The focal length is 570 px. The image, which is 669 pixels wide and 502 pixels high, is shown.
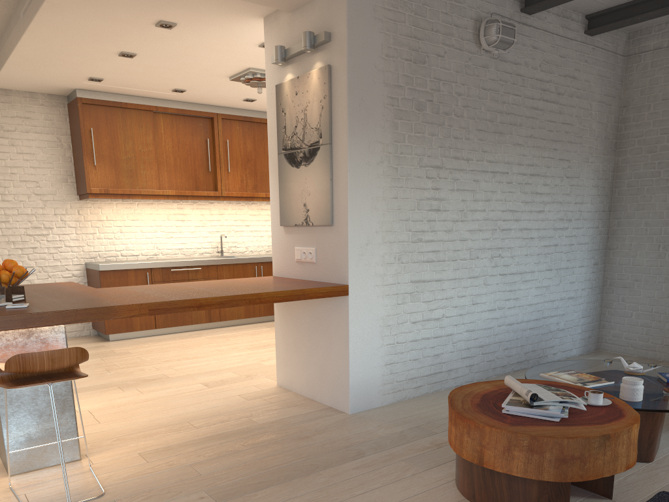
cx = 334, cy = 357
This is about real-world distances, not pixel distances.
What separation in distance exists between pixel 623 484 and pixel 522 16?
143 inches

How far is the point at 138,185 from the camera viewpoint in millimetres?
6810

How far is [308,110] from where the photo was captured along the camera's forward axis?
12.8 ft

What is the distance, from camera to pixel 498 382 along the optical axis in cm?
318

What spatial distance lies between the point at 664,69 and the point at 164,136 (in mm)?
5351

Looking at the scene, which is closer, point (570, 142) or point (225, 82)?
point (570, 142)

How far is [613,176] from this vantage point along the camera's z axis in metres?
5.58

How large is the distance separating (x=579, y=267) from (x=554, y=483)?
3.62 metres

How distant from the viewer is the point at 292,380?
4.61 metres

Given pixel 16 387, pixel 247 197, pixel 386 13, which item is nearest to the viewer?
pixel 16 387

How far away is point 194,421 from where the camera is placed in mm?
3948

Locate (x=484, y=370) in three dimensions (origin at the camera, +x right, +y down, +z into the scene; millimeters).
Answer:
(1288, 112, 4891)

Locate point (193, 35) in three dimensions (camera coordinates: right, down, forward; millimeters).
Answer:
(-1130, -2581, 4573)

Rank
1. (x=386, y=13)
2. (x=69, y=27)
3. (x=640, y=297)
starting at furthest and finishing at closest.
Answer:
(x=640, y=297)
(x=69, y=27)
(x=386, y=13)

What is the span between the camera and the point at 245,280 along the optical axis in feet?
14.1

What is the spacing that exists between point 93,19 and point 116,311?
264 centimetres

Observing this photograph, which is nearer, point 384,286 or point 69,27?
point 384,286

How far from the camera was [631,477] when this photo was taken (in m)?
2.99

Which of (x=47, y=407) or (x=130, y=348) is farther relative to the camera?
(x=130, y=348)

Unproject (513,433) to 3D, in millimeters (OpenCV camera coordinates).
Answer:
(758, 320, 2406)

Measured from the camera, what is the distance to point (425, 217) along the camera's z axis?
416 centimetres

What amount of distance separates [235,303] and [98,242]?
14.8 feet

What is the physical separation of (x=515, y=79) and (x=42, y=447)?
428cm
